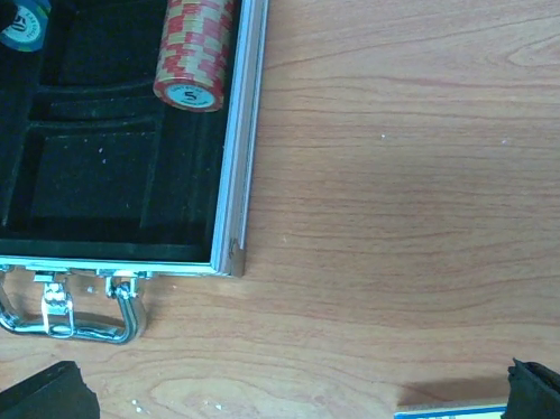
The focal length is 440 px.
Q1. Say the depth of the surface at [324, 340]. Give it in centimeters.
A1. The camera is 21cm from the surface at [324, 340].

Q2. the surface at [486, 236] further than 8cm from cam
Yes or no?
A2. yes

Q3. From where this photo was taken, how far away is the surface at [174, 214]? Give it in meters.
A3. Approximately 0.24m.

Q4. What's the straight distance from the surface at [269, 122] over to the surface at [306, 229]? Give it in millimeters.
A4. approx 68mm

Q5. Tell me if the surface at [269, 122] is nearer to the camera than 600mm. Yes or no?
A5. yes

